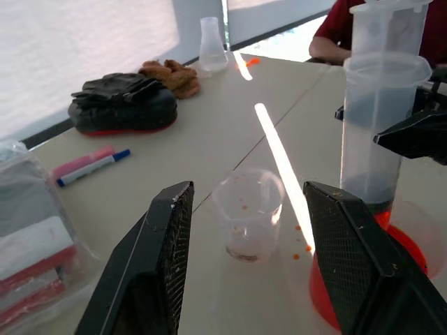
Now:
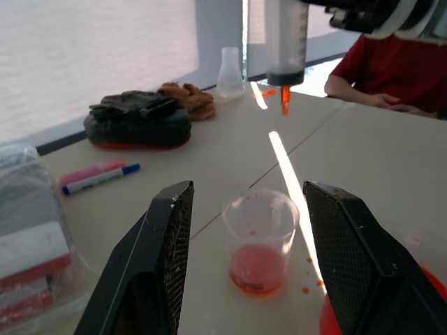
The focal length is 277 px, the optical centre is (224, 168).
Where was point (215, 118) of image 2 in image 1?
[200, 94]
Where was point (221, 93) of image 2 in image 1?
[204, 66]
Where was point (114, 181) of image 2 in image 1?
[107, 169]
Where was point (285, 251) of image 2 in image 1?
[274, 222]
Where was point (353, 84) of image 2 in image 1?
[339, 42]
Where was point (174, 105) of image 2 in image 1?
[158, 86]
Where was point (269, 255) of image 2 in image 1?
[260, 229]
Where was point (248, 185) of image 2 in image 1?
[238, 161]
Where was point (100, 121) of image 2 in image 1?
[84, 110]
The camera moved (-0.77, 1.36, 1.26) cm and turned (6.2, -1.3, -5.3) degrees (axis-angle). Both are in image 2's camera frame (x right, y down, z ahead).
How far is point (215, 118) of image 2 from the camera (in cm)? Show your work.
In image 1: (200, 94)
Lens distortion: small
With the camera's turn undone = (200, 94) rotated by (-6.2, 1.3, 5.3) degrees = (212, 124)
Parallax in y = 124 - 118 = 6 px, too small to triangulate
Depth ≈ 71.5 cm
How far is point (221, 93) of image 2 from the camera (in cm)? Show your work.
In image 1: (204, 66)
Lens distortion: small
With the camera's turn undone = (204, 66) rotated by (-6.2, 1.3, 5.3) degrees = (219, 98)
Parallax in y = 98 - 93 = 5 px, too small to triangulate
Depth ≈ 83.7 cm
